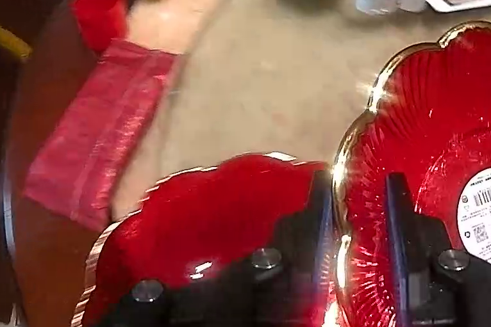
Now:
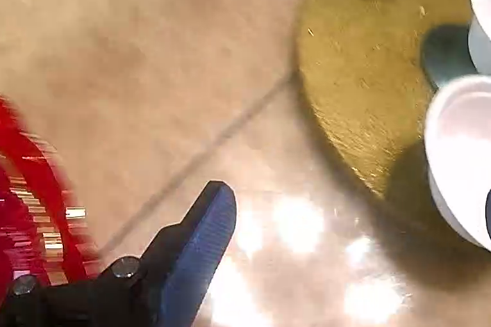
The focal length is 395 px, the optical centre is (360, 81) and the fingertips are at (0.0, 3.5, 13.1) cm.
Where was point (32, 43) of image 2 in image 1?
[287, 108]
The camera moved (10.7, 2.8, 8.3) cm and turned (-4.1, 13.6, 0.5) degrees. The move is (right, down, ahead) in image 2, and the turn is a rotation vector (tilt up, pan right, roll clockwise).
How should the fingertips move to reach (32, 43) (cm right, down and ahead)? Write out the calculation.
Match in image 1: (287, 108)
Lens distortion: too large to triangulate
Depth by eye ≈ 21.5 cm
Right of the camera ≈ -24.2 cm
Down from the camera ≈ -2.8 cm
Offset = (right, down, depth) - fingertips = (-24.2, -2.8, 21.5) - (0.0, 3.5, 13.1) = (-24.2, -6.3, 8.4) cm
Between the fingers? no
